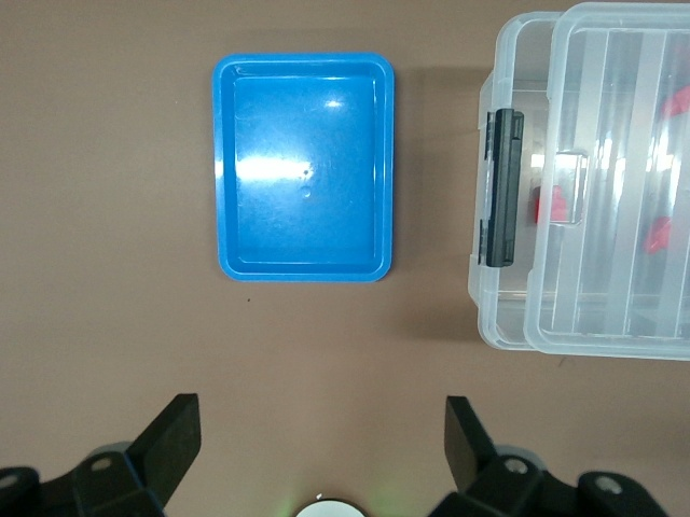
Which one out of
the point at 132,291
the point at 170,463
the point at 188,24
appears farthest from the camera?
the point at 132,291

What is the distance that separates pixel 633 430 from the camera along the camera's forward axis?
2.274 feet

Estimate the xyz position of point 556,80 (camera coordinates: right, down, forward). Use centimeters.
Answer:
(22.5, -19.7, 44.6)

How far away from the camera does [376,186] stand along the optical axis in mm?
640

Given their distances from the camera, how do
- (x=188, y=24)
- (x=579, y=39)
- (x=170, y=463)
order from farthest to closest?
(x=188, y=24) > (x=579, y=39) > (x=170, y=463)

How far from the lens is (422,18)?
611 mm

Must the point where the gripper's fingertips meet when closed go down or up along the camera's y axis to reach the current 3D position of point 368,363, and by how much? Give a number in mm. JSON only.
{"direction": "down", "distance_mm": 103}

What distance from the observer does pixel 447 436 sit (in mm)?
146

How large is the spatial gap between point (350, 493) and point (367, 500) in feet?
0.100

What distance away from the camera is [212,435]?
71.1 cm

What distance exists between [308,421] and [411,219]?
14.88 inches

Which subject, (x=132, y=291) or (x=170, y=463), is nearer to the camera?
(x=170, y=463)

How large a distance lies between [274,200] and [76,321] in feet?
1.281

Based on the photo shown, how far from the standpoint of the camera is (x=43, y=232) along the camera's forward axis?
0.667 meters

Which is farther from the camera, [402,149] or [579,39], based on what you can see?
[402,149]

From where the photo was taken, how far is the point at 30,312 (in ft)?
2.254

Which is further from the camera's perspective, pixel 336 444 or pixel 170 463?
pixel 336 444

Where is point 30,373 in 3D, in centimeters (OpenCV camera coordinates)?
(-53.9, 18.7, 70.2)

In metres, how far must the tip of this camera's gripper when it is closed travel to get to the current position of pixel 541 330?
0.400

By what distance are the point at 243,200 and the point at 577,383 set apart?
2.031 feet

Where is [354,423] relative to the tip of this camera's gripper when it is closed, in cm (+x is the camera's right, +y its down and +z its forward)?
(2.0, 20.9, 53.8)

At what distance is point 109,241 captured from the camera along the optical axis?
0.668 meters

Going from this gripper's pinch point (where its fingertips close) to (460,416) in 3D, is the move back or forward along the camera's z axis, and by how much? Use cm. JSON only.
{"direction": "back", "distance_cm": 3.2}

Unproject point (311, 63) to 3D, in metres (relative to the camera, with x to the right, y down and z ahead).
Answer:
(-0.053, -0.287, 0.595)

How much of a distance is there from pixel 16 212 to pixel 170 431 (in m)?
0.731

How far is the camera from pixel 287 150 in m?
0.641

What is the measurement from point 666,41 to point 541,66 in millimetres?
136
